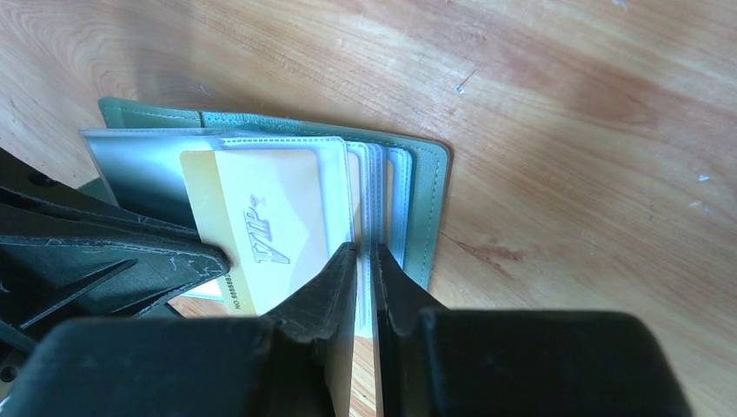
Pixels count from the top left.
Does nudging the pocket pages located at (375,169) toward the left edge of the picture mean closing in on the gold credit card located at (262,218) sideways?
Yes
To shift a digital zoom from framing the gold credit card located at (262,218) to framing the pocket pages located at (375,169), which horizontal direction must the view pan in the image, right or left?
Right
